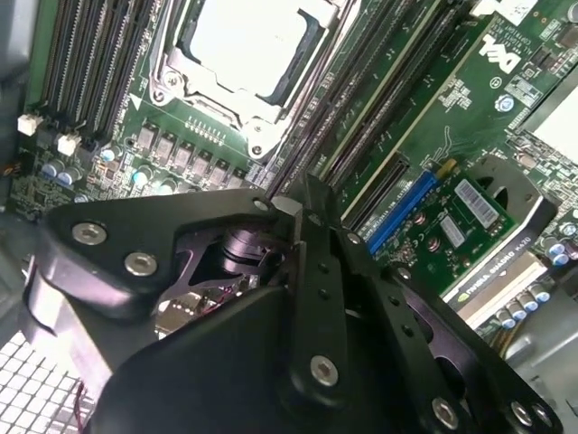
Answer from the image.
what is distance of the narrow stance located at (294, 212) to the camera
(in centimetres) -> 13.8 cm
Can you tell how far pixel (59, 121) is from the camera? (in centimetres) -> 17.9 cm
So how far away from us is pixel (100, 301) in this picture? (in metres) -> 0.067 m
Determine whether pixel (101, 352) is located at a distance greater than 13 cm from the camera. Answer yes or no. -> no
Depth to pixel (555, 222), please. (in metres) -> 0.203 m
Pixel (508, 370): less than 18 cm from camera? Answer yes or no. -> yes
